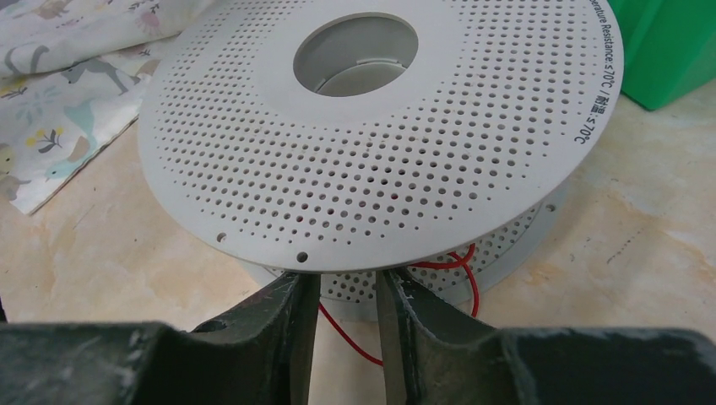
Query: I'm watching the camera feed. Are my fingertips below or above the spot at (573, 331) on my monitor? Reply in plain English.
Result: The fingertips appear above the spot at (573, 331) in the picture.
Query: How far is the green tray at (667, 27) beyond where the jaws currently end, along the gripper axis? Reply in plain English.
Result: The along-axis distance from the fingertips to the green tray at (667, 27) works out to 7.5 cm.
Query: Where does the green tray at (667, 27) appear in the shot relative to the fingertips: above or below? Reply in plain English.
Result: The green tray at (667, 27) appears above the fingertips in the shot.
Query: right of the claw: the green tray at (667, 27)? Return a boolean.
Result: True
